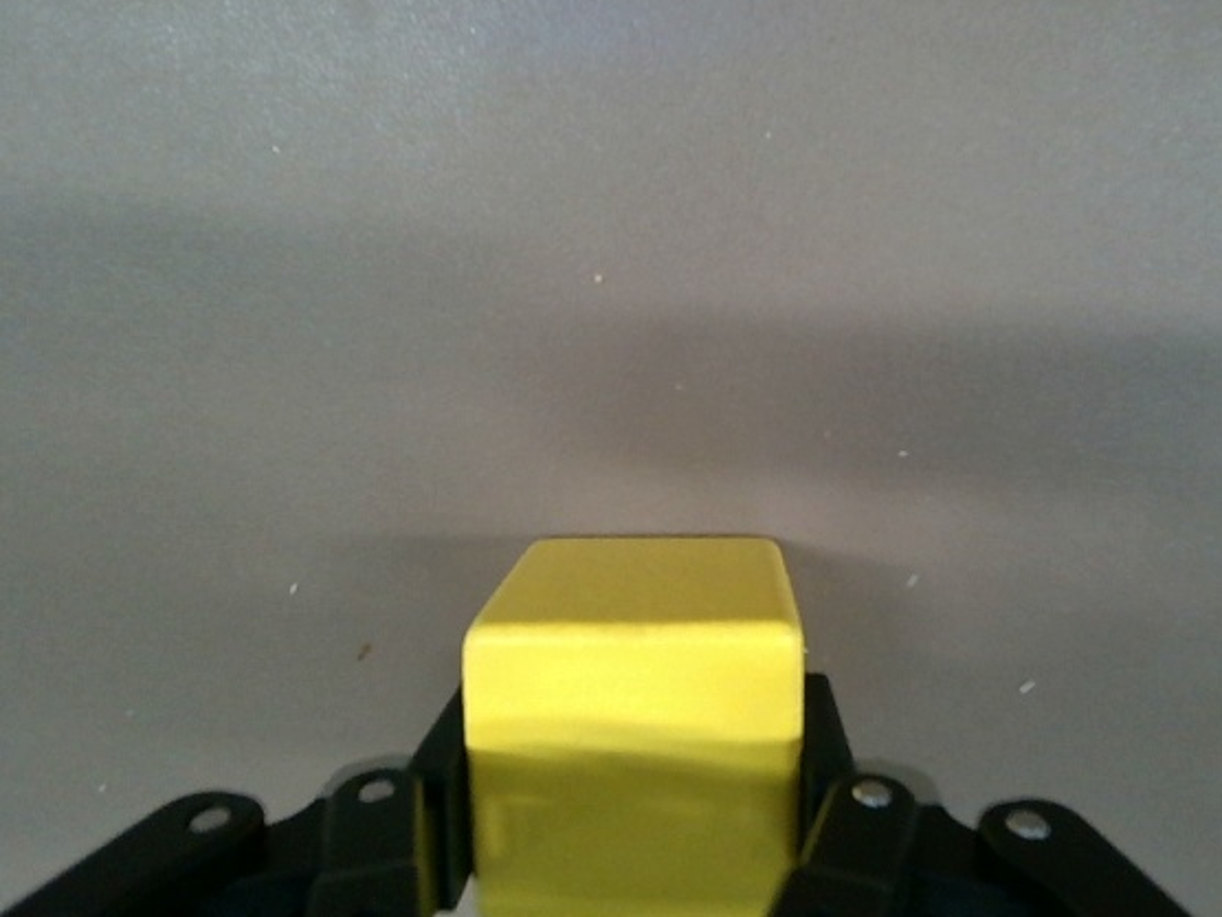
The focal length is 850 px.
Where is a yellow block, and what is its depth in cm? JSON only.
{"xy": [631, 665], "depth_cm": 12.9}
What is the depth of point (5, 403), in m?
0.164
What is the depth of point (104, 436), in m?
0.166
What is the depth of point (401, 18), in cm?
14.8
